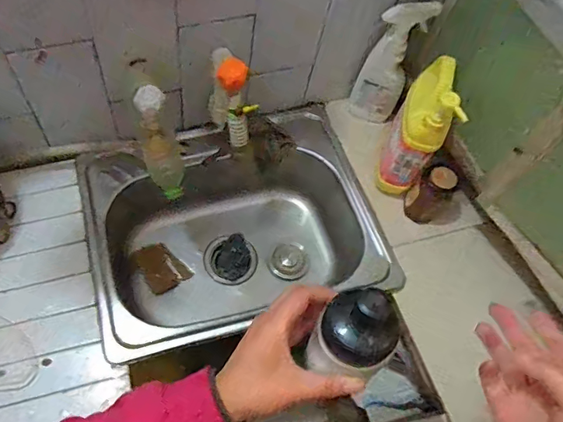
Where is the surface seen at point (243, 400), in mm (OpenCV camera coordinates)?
(-32, 156, 361)

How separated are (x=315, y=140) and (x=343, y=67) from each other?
154 mm

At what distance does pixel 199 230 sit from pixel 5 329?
423 millimetres

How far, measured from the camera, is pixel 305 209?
3.267ft

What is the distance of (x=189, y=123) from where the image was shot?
832 mm

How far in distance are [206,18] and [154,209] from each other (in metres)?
0.383

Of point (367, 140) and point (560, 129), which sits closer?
point (560, 129)

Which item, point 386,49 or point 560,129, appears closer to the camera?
point 560,129

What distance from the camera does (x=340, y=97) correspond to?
3.098 feet

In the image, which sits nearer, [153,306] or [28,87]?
[28,87]

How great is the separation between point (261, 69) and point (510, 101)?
15.74 inches

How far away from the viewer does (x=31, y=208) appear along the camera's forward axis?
75.9cm

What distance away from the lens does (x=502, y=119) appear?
725 mm

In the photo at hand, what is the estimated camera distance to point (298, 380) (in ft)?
1.200

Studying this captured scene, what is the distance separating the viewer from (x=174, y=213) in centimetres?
92.4

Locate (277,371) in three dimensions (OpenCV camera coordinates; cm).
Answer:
(-0.4, 13.2, 36.4)

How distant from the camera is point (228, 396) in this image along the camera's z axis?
1.184ft

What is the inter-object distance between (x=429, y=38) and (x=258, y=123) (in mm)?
334

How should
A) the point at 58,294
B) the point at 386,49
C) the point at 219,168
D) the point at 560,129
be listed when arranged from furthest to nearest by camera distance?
the point at 219,168, the point at 386,49, the point at 58,294, the point at 560,129

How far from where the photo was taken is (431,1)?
77.9cm

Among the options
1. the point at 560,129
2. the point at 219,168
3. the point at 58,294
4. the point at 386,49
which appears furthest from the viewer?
the point at 219,168

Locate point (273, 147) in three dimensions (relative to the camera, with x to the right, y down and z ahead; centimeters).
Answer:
(-2.1, -13.3, 95.0)

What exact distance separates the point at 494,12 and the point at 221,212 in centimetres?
58.4
